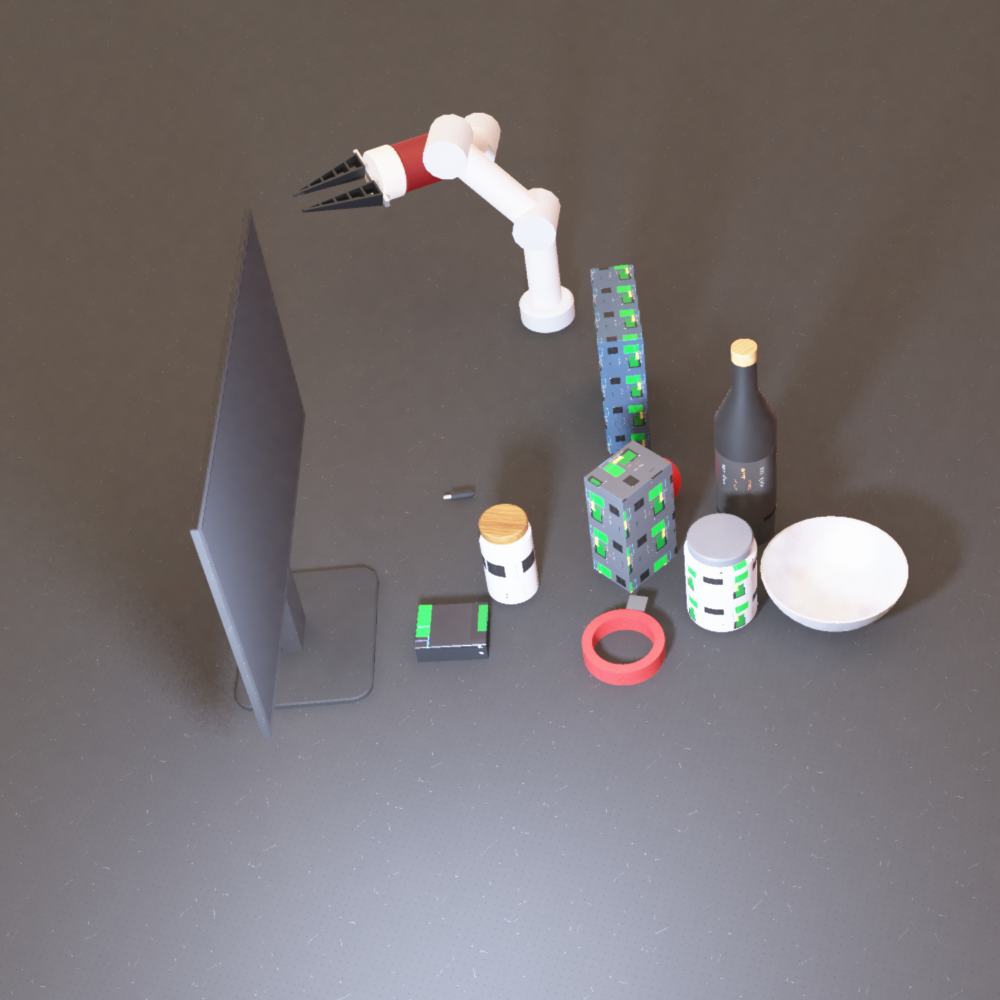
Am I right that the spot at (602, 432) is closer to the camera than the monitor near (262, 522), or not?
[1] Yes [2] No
2
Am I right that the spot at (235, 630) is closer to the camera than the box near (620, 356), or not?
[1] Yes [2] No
1
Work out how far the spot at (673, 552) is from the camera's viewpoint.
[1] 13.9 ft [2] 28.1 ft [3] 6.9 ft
3
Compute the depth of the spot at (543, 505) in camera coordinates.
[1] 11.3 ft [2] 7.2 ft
2
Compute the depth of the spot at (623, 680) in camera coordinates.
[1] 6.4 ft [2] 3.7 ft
1
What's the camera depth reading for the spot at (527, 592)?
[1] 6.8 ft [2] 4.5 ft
1
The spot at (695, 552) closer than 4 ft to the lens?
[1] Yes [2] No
2
